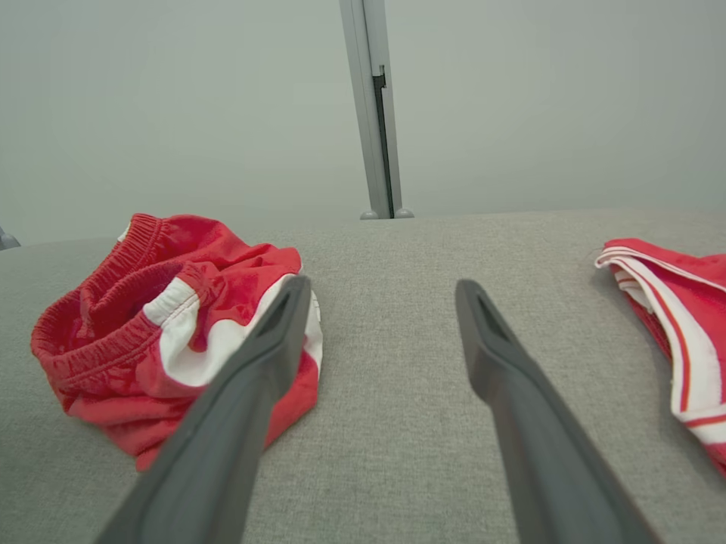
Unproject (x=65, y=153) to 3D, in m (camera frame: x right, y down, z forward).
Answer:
(-0.634, -0.253, 0.806)

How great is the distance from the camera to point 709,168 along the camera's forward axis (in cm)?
58.3

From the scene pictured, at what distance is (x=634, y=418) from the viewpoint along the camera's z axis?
0.186 meters

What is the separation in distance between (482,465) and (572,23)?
63.0 centimetres

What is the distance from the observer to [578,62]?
54.4 centimetres

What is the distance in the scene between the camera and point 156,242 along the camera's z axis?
0.860ft

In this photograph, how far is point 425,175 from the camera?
0.696 metres

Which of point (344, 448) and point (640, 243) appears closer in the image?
point (344, 448)

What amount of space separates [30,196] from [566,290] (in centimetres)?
114.5

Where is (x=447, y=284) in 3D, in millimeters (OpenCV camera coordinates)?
(69, 10, 303)

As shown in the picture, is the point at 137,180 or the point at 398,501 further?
the point at 137,180

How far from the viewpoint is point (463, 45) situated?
1.851 ft

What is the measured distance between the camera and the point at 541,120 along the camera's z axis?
1.970ft

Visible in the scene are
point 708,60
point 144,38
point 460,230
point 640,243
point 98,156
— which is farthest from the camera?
point 98,156

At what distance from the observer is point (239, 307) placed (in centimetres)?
22.3

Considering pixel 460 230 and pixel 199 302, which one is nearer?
pixel 199 302

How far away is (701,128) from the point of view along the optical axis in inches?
21.78

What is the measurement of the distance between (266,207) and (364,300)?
1.811ft

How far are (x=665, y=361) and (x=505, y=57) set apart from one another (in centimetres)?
52.8

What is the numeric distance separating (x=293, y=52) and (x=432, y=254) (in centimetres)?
47.6

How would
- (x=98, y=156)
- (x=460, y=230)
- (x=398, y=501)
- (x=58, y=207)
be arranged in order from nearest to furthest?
(x=398, y=501), (x=460, y=230), (x=98, y=156), (x=58, y=207)

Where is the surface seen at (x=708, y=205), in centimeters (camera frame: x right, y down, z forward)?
(62.4, -12.1, 61.3)

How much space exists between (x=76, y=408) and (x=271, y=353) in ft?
0.655
